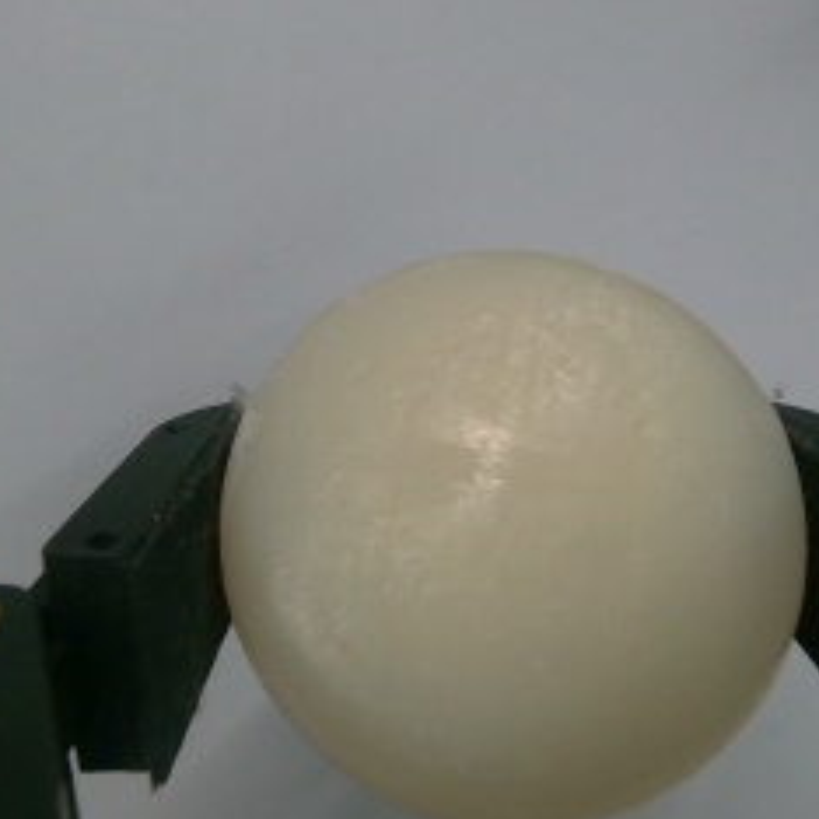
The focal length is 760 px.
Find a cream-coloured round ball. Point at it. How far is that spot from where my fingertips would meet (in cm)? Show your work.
Where the fingertips would meet: pixel (481, 460), depth ≈ 11.4 cm
Cream-coloured round ball: pixel (512, 505), depth ≈ 7.2 cm
Forward = object depth − fingertip depth = 7.2 − 11.4 = -4.2 cm
Right of the fingertips ≈ 0.0 cm
Down from the fingertips ≈ 0.2 cm
Distance = √(forward² + right² + down²) = √((-4.2)² + 0.0² + 0.2²) = 4.2 cm
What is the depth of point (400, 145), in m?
0.232
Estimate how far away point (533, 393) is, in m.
0.076
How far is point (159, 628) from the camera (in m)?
0.070
